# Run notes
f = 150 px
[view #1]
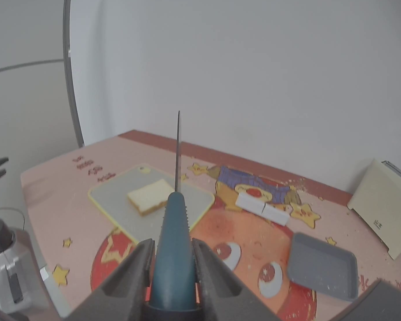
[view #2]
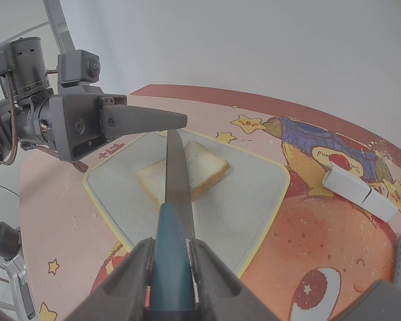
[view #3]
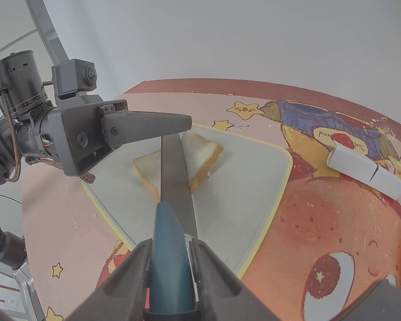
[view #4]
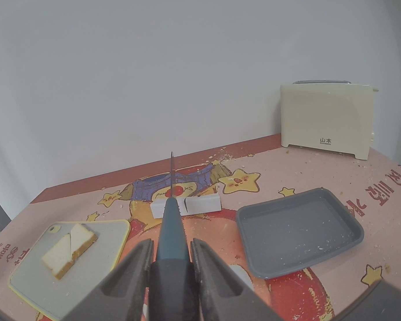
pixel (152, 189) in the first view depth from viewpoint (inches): 13.0
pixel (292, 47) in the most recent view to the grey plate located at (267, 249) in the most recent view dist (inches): 20.6
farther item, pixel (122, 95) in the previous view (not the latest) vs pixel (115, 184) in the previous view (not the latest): pixel (122, 95) in the previous view (not the latest)
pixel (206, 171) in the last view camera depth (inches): 13.9
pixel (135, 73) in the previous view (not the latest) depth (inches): 22.5
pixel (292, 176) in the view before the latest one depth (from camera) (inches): 6.2
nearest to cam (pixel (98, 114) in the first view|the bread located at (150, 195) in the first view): bread located at (150, 195) in the first view
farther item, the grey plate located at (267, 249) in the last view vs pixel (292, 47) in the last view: pixel (292, 47) in the last view
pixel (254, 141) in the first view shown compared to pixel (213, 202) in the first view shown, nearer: pixel (213, 202) in the first view shown
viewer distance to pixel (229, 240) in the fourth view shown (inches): 7.3
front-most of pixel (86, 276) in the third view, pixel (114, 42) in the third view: pixel (86, 276) in the third view
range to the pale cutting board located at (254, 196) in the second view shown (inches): 6.5
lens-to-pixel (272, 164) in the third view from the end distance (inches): 7.8
